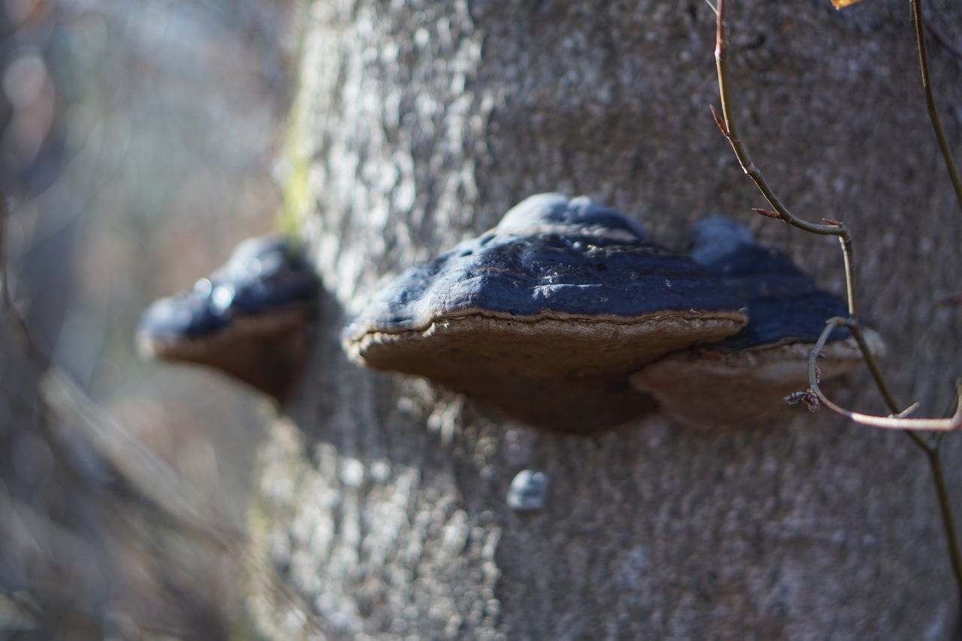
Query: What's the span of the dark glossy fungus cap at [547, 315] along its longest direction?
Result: Roughly 160 mm.
